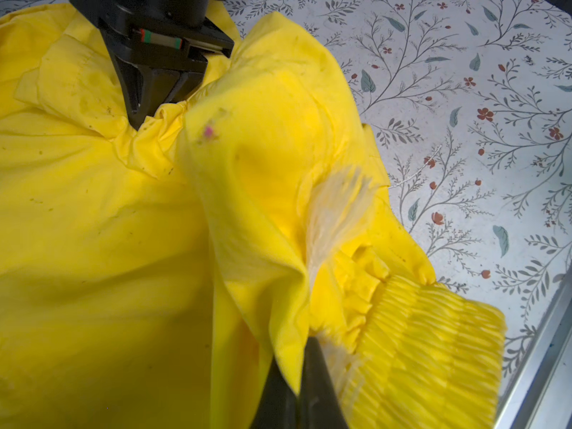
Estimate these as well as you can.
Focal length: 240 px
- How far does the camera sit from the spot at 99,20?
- approx. 0.142 m
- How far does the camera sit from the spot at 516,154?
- approx. 0.243 m
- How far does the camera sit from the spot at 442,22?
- approx. 0.312 m
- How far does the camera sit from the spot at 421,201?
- approx. 0.222 m
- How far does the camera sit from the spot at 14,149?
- approx. 0.201 m
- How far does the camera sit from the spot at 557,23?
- approx. 0.318 m
